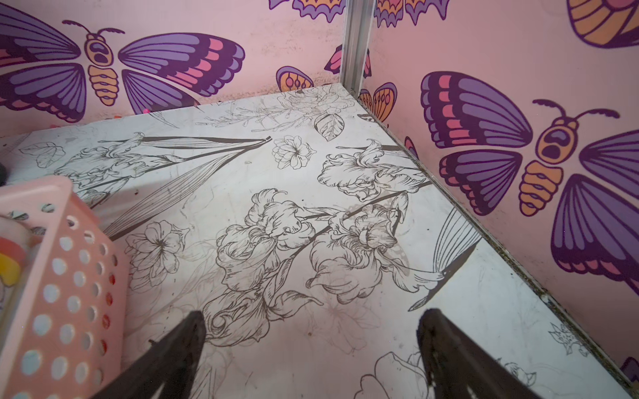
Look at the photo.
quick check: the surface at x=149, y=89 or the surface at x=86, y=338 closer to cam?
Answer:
The surface at x=86, y=338.
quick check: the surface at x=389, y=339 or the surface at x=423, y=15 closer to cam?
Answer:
The surface at x=389, y=339.
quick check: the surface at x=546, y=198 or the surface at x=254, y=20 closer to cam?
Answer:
The surface at x=546, y=198.
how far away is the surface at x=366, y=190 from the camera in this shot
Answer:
About 25.2cm.
